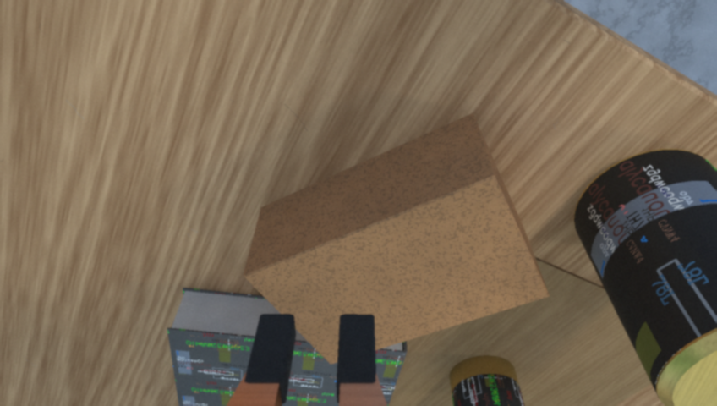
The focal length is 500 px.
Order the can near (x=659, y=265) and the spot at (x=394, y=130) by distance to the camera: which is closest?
The can near (x=659, y=265), by the look of it.
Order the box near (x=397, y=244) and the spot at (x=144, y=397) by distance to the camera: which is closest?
The box near (x=397, y=244), by the look of it.
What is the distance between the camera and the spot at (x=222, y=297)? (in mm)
About 320 mm.
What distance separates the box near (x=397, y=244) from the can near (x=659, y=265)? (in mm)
Close to 109 mm.
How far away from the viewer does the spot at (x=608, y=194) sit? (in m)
Its depth is about 0.247 m.
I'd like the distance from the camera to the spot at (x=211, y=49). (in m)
Around 0.224 m.
